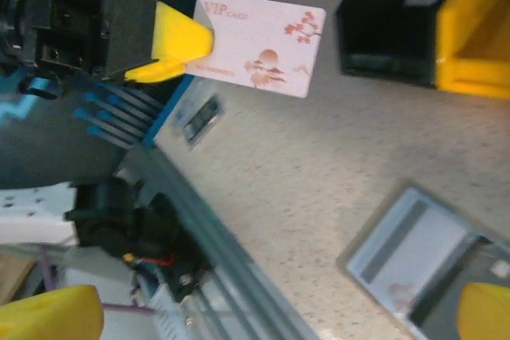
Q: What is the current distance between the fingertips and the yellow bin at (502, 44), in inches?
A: roughly 13.5 inches
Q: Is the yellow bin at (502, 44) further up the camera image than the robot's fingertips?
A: yes
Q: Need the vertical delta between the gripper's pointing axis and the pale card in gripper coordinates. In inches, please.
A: 1.6 inches up
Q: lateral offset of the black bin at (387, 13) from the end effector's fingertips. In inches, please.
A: 5.0 inches to the right
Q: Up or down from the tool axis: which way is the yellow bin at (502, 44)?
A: up
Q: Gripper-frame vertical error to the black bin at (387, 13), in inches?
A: 1.8 inches up
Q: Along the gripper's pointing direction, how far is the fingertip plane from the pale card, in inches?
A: roughly 6.7 inches
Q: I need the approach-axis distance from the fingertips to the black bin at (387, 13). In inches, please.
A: roughly 15.1 inches
